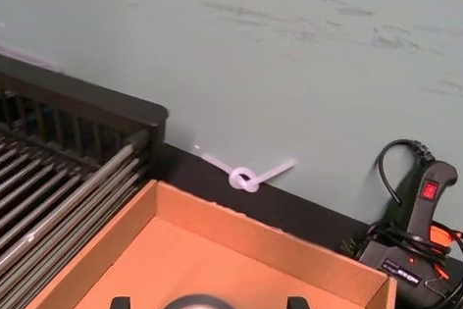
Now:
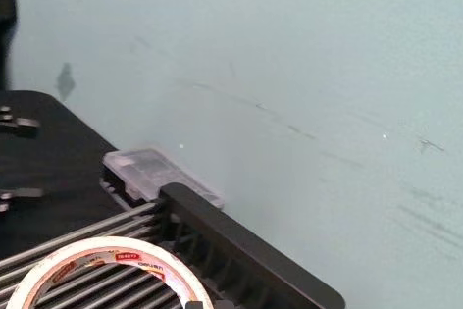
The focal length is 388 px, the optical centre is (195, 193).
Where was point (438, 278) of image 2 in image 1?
[255, 66]
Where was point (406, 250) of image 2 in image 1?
[223, 49]
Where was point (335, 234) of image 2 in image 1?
[163, 60]
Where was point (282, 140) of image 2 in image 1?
out of view
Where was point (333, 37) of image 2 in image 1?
out of view
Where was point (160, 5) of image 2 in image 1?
out of view
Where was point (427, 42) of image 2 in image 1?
out of view
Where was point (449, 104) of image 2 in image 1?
out of view
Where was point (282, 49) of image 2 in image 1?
out of view
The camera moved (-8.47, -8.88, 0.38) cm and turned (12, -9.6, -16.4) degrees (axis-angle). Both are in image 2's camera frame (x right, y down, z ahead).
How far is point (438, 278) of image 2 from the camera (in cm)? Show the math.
Match in image 1: (255, 66)
Lens distortion: small
Without the rotation = (255, 66) rotated by (-12, 9.6, 16.4) degrees = (342, 178)
Shift in y = 178 - 278 = -100 px
Pixels from centre = 178 - 193 = -15 px
Depth = (focal length * move down - pixels from centre * move ahead) / shift = (388 * (-8.88) - (-15) * 0.38) / (-100) = (-3445.44 - (-5.7)) / (-100) = -3439.74 / (-100) = 34.4 cm
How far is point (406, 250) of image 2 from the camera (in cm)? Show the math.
Match in image 1: (223, 49)
Lens distortion: small
Without the rotation = (223, 49) rotated by (-12, 9.6, 16.4) degrees = (314, 154)
Shift in y = 154 - 250 = -96 px
Pixels from centre = 154 - 193 = -39 px
Depth = (focal length * move down - pixels from centre * move ahead) / shift = (388 * (-8.88) - (-39) * 0.38) / (-96) = (-3445.44 - (-14.82)) / (-96) = -3430.62 / (-96) = 35.7 cm
